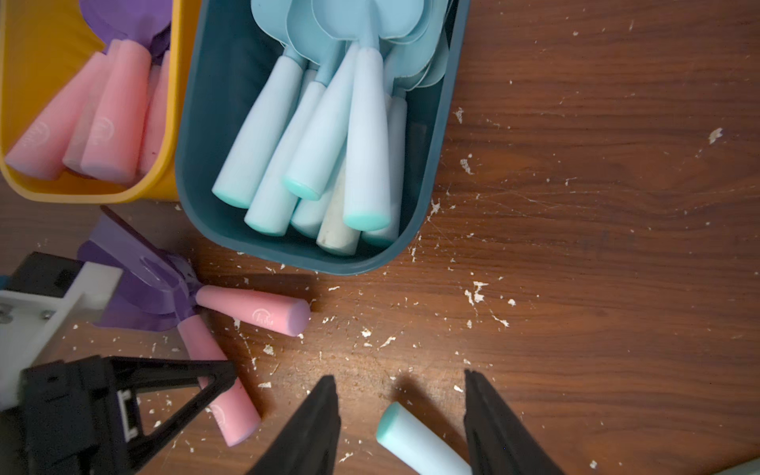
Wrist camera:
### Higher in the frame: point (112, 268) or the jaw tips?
point (112, 268)

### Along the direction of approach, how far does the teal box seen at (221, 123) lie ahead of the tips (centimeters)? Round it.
15 cm

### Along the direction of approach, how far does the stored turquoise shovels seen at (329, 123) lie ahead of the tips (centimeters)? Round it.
13 cm

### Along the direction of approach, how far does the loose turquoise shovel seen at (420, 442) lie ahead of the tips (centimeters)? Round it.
5 cm

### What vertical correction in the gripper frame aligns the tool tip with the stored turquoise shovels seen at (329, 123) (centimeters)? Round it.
up by 7 cm

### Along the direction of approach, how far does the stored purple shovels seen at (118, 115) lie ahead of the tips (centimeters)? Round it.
17 cm

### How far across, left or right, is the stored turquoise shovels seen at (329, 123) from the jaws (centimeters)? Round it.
left by 4 cm

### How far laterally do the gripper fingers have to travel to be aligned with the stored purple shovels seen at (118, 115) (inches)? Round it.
left by 9 in

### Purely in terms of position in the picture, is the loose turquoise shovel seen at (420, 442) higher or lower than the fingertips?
lower

